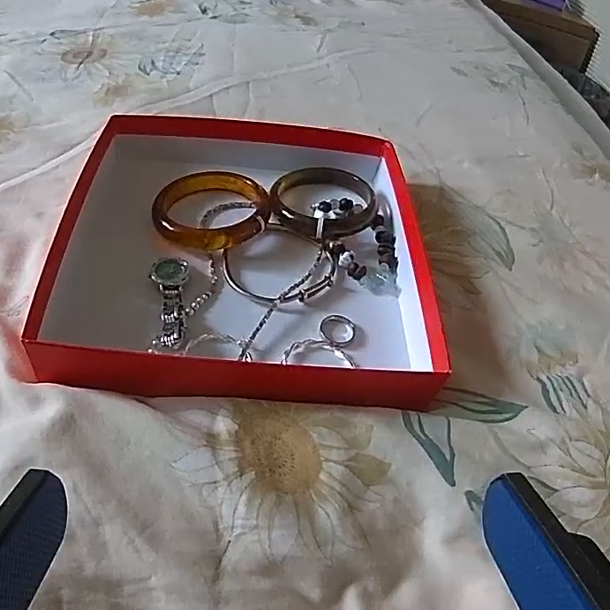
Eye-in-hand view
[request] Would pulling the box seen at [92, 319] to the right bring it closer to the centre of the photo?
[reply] Yes.
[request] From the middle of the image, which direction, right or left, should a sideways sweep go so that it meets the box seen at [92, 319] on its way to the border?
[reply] Left.
